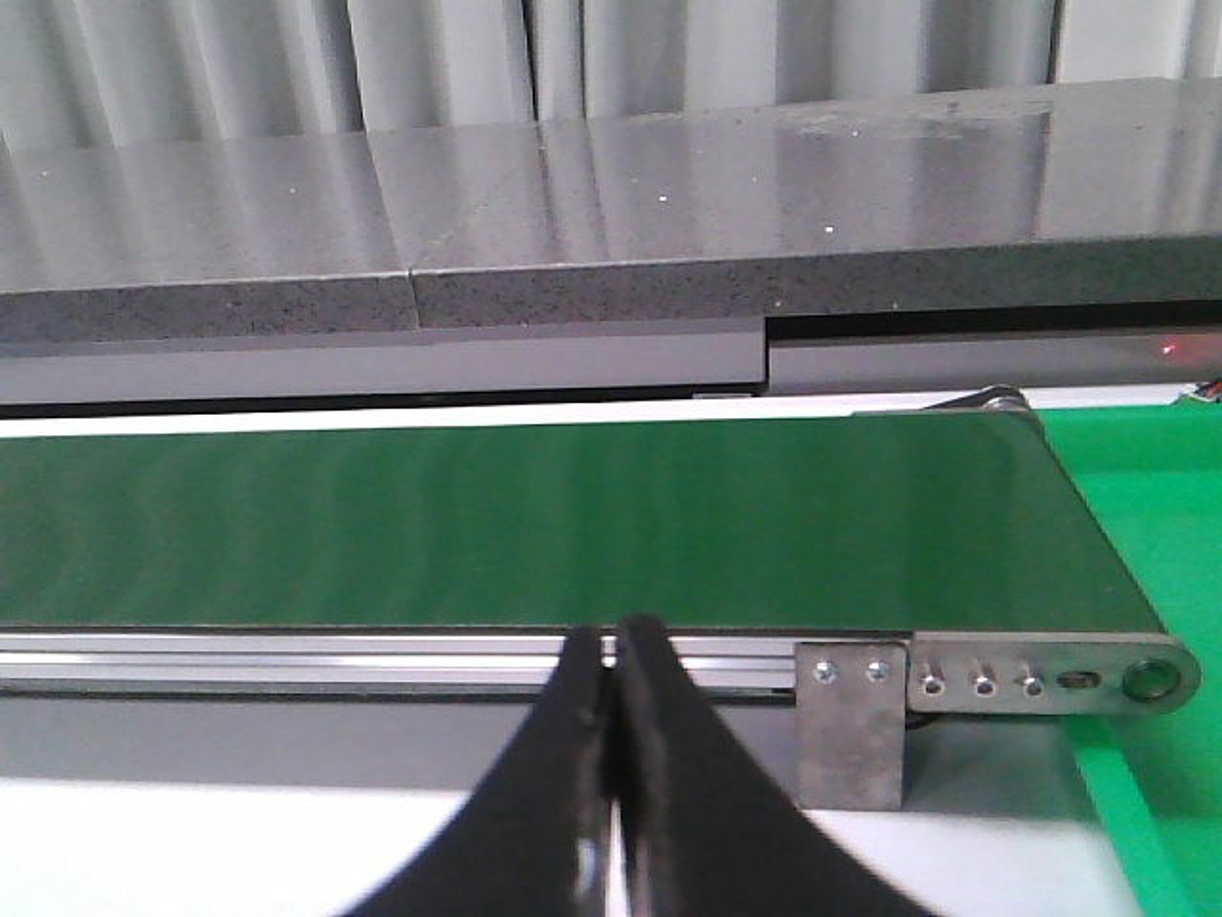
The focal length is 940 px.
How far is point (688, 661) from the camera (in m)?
0.30
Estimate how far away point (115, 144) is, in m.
1.22
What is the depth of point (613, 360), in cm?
61.3
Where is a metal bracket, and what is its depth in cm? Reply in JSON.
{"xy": [850, 692], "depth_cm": 29.5}
